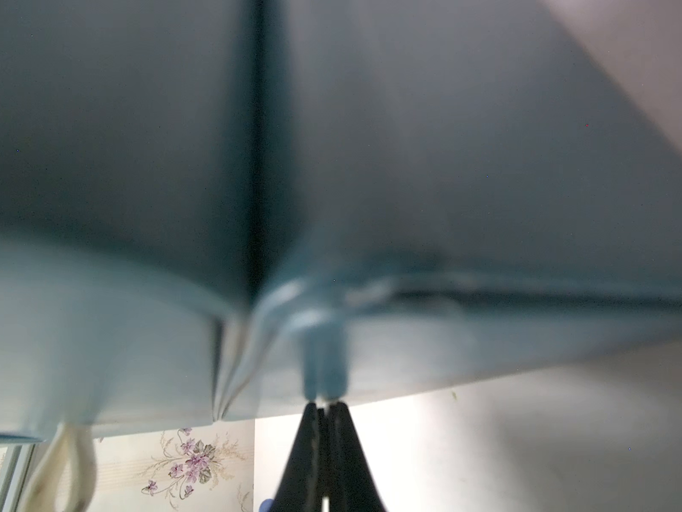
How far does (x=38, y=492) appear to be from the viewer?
0.069 metres

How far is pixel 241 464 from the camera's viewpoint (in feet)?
1.853

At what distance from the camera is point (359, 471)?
6.7 cm

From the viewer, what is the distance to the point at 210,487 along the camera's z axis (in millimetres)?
532

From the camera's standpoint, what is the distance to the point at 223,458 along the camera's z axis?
558 mm

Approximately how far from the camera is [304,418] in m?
0.084

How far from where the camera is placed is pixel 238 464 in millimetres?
562

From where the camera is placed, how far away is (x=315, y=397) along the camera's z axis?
0.108 metres

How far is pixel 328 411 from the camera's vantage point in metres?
0.088
